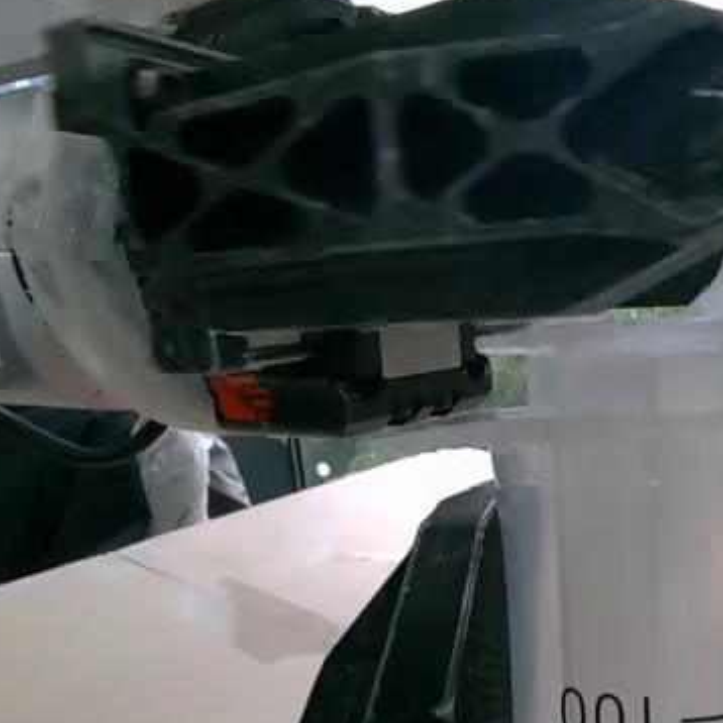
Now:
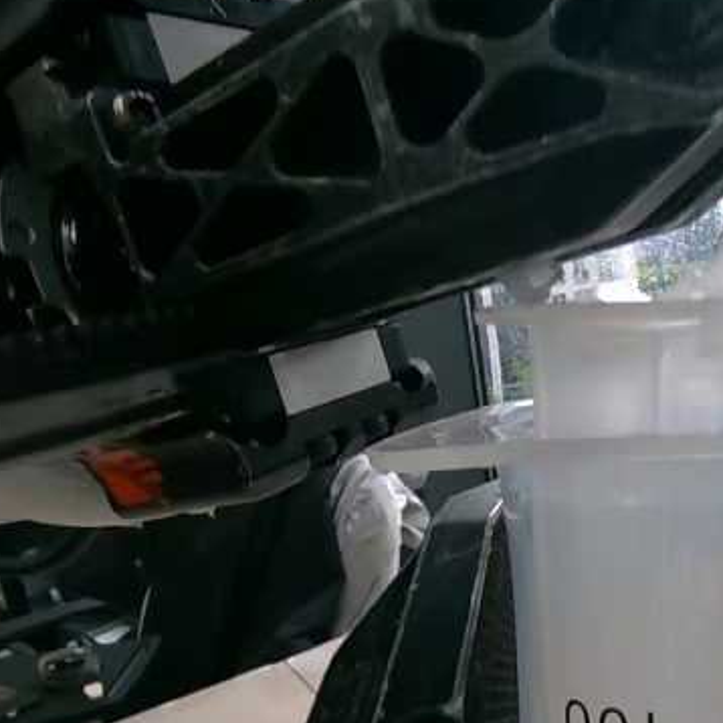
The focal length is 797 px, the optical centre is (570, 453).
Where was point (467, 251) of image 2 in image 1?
moved
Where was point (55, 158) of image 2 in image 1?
moved
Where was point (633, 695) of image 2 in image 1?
moved
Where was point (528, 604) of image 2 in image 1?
moved
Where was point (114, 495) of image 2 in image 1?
on the gripper
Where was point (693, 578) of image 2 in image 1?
moved
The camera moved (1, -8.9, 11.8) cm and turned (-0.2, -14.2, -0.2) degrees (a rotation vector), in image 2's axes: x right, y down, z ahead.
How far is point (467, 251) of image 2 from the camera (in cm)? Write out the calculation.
Match in image 1: it moved, so can't triangulate
Depth ≈ 6.8 cm
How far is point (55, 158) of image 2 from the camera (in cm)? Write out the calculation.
Match in image 1: it moved, so can't triangulate
Depth ≈ 7.7 cm
